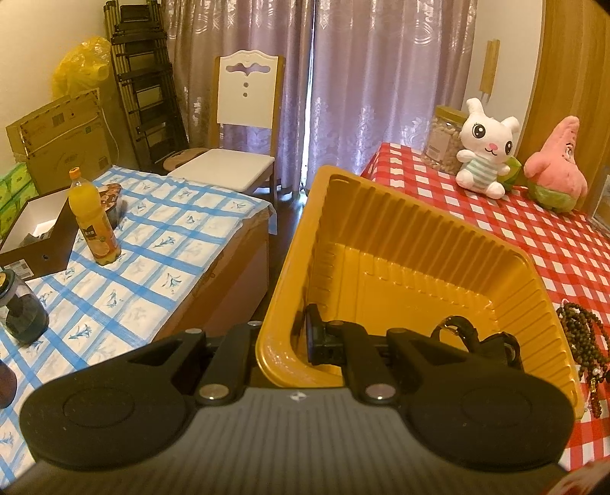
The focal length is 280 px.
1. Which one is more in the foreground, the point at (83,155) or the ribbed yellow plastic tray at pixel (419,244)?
ribbed yellow plastic tray at pixel (419,244)
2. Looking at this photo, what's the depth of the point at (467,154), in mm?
463
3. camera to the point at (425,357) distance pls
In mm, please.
76
